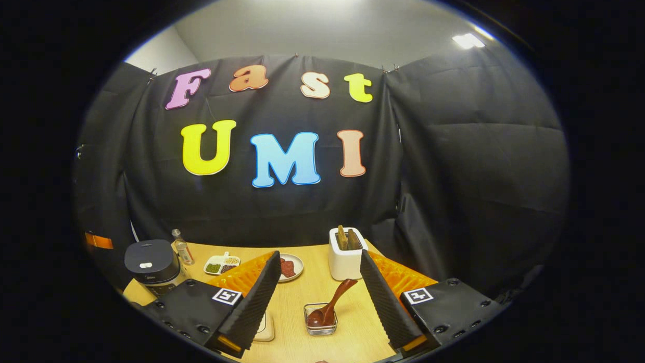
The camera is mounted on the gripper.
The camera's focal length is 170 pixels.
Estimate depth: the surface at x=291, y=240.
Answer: Approximately 87.2 cm.
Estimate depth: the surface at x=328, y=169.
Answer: Approximately 92.7 cm.
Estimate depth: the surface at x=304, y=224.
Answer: Approximately 89.2 cm.
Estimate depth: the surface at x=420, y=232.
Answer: Approximately 84.2 cm.
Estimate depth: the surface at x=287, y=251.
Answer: Approximately 73.8 cm.
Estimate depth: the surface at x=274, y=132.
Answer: Approximately 81.5 cm.
